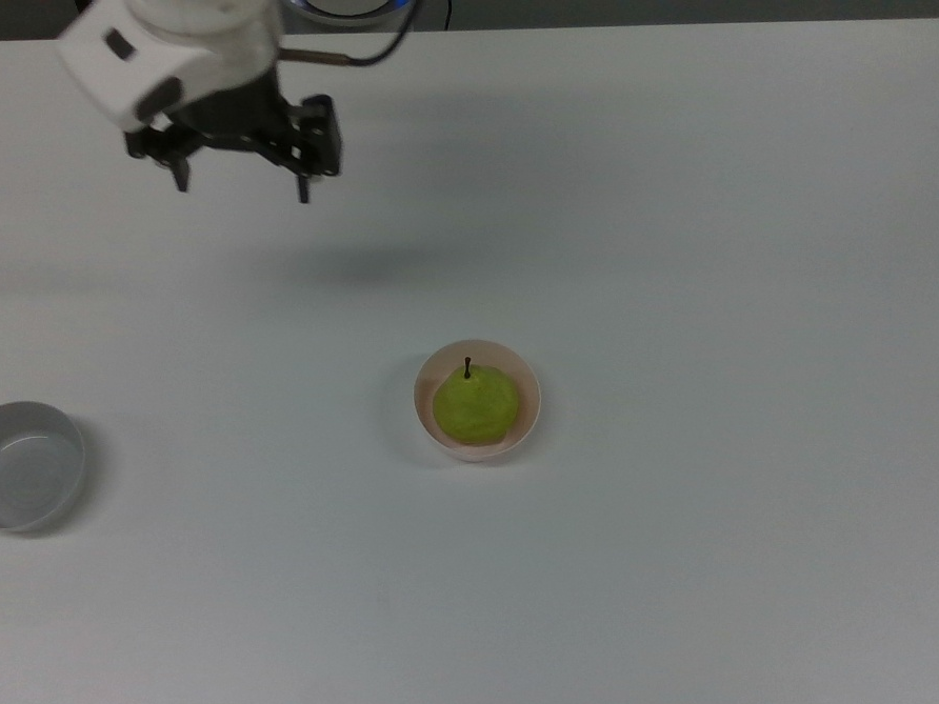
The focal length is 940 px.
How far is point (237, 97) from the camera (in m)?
0.58
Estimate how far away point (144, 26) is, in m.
0.52
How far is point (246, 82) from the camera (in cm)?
57.4
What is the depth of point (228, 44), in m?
0.53
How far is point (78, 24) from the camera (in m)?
0.53
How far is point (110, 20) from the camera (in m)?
0.53
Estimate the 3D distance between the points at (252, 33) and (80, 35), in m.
0.10
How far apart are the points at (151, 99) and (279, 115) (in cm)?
11.7
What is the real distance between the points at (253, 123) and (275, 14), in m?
0.08
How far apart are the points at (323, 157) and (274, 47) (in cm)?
11.2
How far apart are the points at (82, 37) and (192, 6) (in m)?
0.08
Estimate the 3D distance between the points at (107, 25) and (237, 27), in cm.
7.6
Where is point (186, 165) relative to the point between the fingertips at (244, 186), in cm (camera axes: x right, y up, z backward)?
-4.1, 1.3, 1.5
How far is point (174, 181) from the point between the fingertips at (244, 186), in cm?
5.3
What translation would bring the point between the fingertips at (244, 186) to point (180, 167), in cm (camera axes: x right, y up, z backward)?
-4.1, 0.7, 3.3
